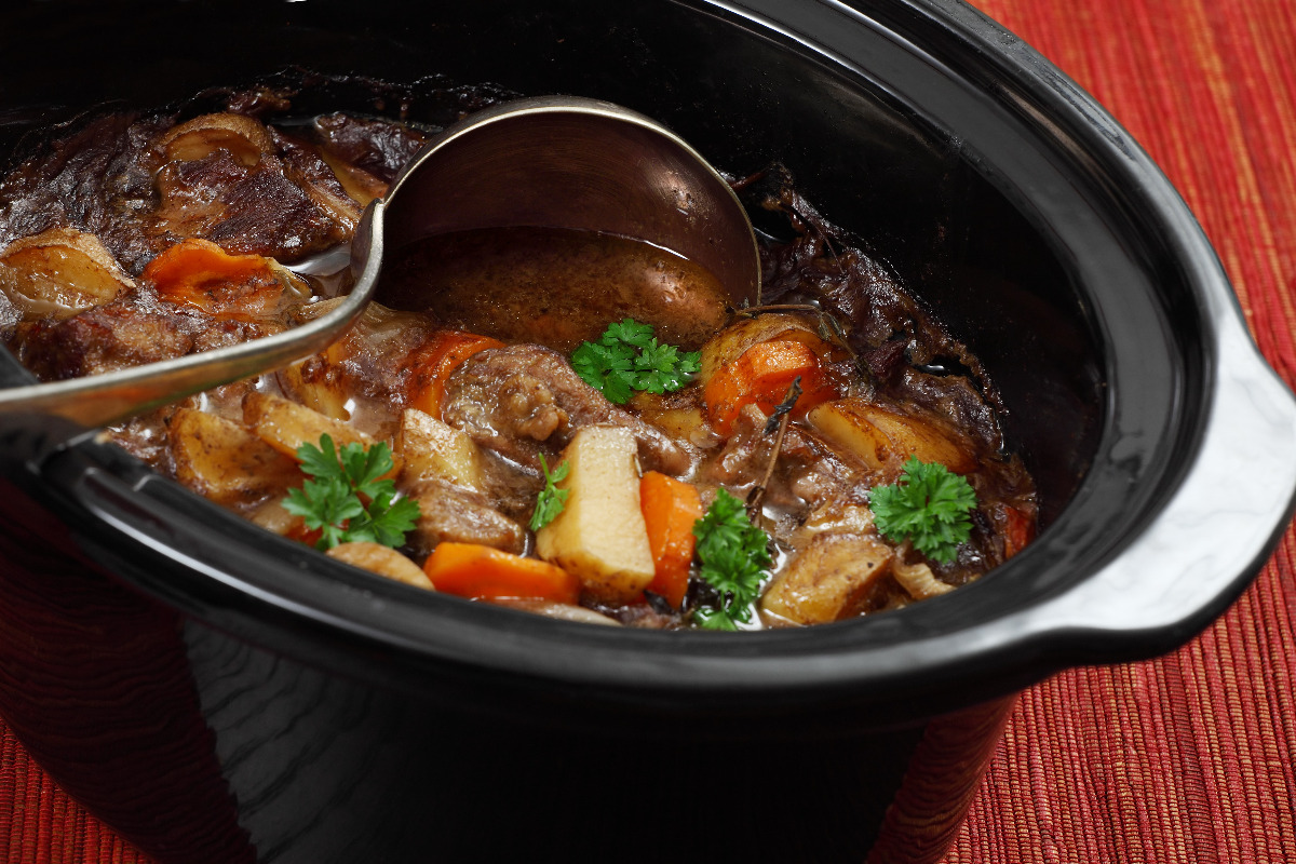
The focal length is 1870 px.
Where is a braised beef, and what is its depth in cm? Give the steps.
Pixel: (540, 407)
Edges: (447, 383), (688, 454)
Apparent span = √((688 - 447)² + (454 - 383)²) = 251 px
Physical span ≈ 6.0 cm
Depth = focal length · physical span / apparent span = 1870 · 6.0 / 251 = 44.7 cm
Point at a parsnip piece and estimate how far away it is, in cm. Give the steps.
Pixel: (601, 517)
Edges: (596, 427), (604, 598)
Apparent span = √((604 - 596)² + (598 - 427)²) = 171 px
Physical span ≈ 3.7 cm
Depth = focal length · physical span / apparent span = 1870 · 3.7 / 171 = 40.5 cm
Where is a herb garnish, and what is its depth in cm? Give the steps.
Pixel: (730, 561)
Edges: (726, 491), (731, 629)
Apparent span = √((731 - 726)² + (629 - 491)²) = 138 px
Physical span ≈ 3.0 cm
Depth = focal length · physical span / apparent span = 1870 · 3.0 / 138 = 40.7 cm
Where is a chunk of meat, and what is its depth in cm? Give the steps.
Pixel: (124, 338)
Edges: (18, 351), (270, 325)
Apparent span = √((270 - 18)² + (351 - 325)²) = 253 px
Physical span ≈ 5.7 cm
Depth = focal length · physical span / apparent span = 1870 · 5.7 / 253 = 42.1 cm
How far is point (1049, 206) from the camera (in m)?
0.419
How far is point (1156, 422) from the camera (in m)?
0.371
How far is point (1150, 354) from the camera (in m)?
0.386
